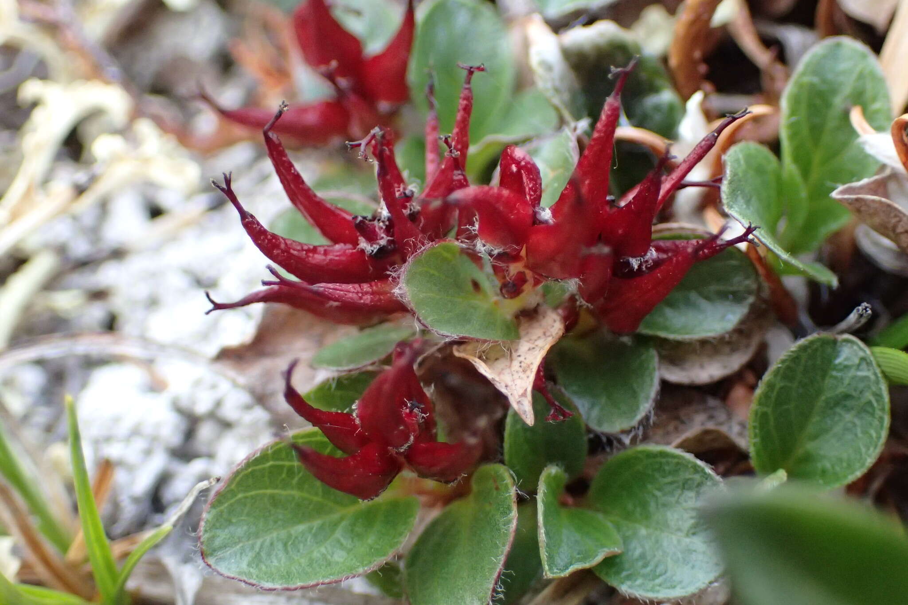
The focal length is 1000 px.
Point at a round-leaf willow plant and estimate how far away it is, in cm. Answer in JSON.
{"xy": [493, 285], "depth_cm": 3.9}
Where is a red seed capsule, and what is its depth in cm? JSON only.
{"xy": [306, 254], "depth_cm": 3.9}
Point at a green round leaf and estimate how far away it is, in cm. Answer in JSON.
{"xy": [298, 523], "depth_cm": 3.9}
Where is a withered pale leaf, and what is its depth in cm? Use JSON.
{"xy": [713, 351], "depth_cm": 4.3}
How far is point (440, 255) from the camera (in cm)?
3.7
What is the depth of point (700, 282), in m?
0.041
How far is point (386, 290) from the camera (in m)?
0.039
